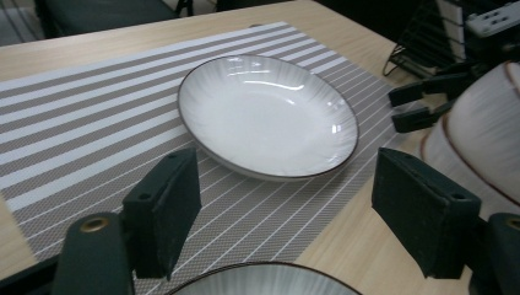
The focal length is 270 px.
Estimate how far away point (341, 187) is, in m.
0.253
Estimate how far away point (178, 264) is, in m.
0.177
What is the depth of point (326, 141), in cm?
27.5
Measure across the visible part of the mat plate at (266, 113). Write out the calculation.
True size: about 17.4 cm
Opposite edges: (179, 89), (354, 147)
Apparent size = sqrt((354 - 179)^2 + (147 - 89)^2) = 184 px
